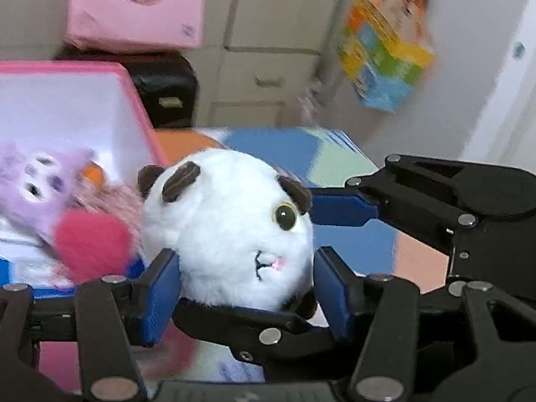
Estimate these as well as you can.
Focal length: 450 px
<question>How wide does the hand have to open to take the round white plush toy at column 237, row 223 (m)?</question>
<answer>0.065 metres.</answer>
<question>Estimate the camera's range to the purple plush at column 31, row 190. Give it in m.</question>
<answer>0.341 metres.</answer>
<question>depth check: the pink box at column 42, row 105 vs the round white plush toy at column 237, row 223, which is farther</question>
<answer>The pink box.</answer>
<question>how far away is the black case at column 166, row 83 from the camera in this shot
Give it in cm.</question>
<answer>103.2 centimetres.</answer>
